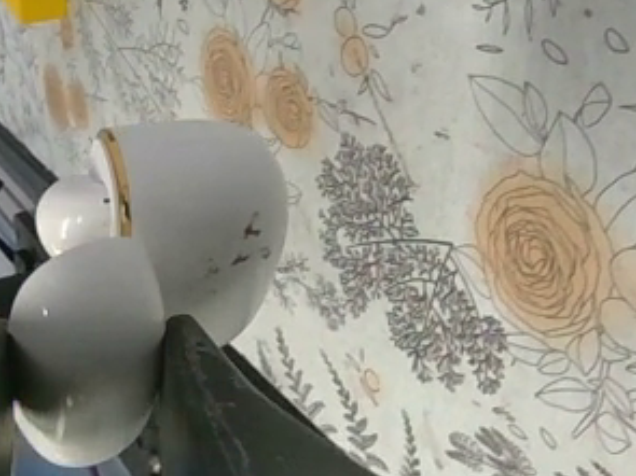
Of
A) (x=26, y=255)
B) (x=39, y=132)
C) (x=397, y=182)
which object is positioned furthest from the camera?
(x=26, y=255)

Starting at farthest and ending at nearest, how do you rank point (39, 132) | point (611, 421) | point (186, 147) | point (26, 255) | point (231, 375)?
point (26, 255) > point (39, 132) > point (611, 421) > point (186, 147) > point (231, 375)

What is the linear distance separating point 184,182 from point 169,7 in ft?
0.799

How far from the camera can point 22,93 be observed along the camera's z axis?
1.907 feet

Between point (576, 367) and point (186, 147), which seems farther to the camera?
point (576, 367)

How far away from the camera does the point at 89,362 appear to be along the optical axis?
12.3 centimetres

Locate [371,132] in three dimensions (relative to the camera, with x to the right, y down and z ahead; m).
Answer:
(0.014, -0.030, 0.274)

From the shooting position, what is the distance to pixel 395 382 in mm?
295

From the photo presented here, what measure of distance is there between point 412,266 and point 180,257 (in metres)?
0.141

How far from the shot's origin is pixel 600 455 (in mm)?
232

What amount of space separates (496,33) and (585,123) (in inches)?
1.19

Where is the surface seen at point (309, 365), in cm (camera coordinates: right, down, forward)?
(-0.5, 4.5, 33.8)

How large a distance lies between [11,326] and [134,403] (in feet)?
0.067

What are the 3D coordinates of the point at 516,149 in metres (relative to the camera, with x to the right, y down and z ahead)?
(0.043, -0.020, 0.229)

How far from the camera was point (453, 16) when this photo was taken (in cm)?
23.4

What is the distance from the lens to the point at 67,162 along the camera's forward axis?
0.529 meters

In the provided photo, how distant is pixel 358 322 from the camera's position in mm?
305

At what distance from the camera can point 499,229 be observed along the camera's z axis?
0.241 meters

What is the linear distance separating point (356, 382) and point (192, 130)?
0.602ft

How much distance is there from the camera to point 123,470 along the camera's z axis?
56.9 centimetres

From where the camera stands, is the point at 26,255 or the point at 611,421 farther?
the point at 26,255

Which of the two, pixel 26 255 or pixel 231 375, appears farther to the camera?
pixel 26 255
